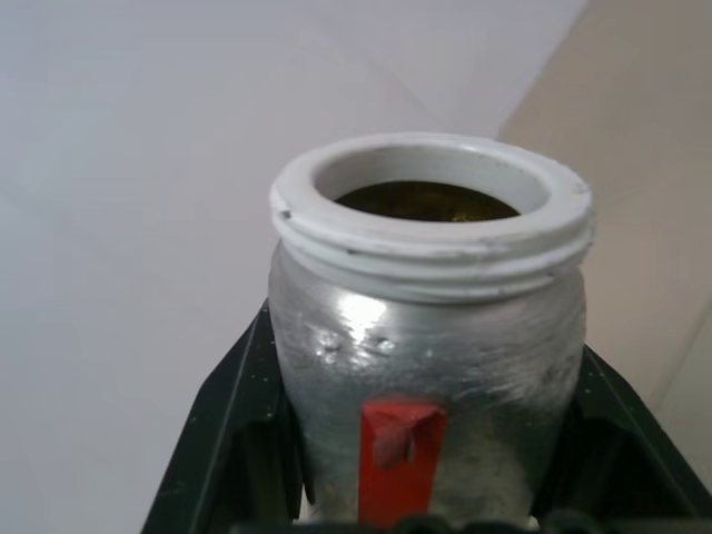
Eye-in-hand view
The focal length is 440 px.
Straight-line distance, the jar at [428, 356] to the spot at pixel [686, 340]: 21.6 cm.
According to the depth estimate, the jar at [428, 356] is 5.4 cm from the camera.
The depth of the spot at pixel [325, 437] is 6.1 cm.
